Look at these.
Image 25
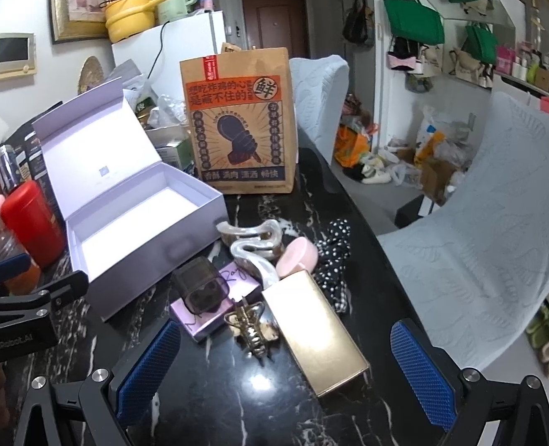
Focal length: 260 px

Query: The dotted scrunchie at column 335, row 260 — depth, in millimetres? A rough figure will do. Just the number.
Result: 243
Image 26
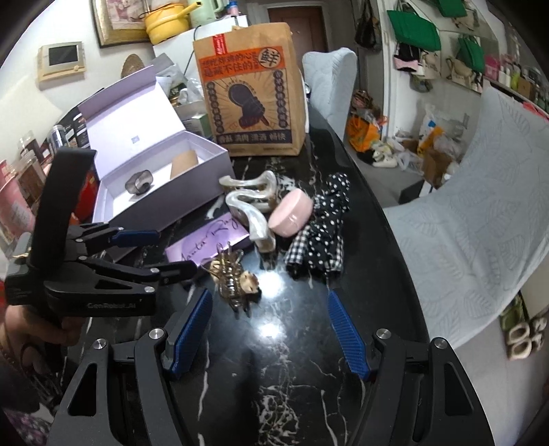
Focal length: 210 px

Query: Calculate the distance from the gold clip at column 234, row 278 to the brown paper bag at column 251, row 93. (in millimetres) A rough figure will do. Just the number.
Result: 279
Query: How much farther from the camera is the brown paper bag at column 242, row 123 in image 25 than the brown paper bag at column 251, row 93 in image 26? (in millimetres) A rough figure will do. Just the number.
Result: 79
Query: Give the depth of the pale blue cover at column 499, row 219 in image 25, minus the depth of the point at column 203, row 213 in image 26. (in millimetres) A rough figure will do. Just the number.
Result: 196
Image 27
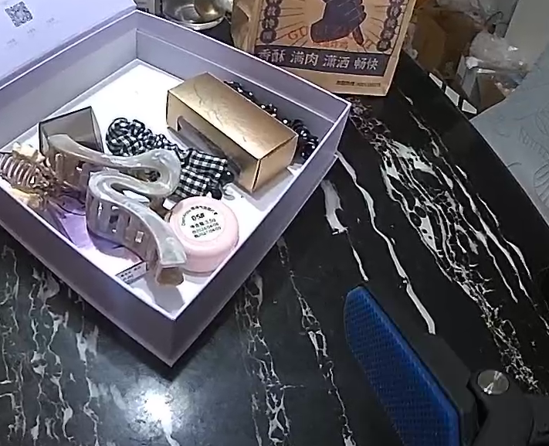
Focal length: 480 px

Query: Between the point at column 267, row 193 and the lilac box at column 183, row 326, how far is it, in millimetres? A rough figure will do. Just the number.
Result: 142
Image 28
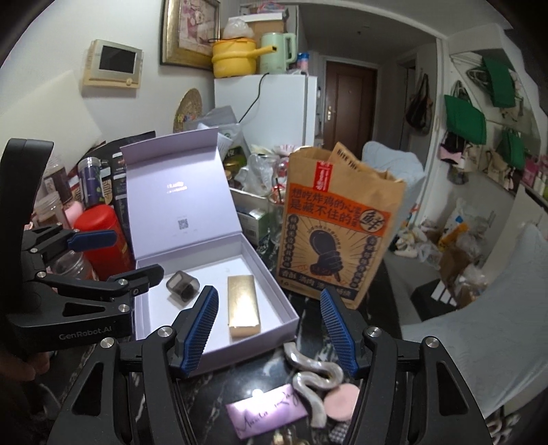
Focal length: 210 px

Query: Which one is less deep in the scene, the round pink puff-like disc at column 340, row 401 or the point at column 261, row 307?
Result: round pink puff-like disc at column 340, row 401
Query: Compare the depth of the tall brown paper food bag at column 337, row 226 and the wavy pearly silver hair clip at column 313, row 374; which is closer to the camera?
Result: wavy pearly silver hair clip
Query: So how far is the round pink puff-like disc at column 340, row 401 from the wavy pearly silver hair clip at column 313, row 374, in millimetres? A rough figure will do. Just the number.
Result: 52
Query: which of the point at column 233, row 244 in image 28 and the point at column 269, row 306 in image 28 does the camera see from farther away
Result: point at column 233, row 244 in image 28
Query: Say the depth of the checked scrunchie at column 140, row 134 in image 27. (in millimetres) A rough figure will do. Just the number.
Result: 338
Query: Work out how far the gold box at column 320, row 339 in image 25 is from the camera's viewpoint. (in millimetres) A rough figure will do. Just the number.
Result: 177
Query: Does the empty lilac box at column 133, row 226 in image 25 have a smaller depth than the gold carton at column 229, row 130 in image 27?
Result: No
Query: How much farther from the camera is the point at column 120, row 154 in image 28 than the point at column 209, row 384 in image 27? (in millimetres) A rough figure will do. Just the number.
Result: 110
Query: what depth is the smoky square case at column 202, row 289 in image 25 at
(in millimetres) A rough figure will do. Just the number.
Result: 219
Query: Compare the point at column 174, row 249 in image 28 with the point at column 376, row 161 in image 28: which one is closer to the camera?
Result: point at column 174, row 249 in image 28
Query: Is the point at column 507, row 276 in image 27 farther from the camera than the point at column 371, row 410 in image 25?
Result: Yes
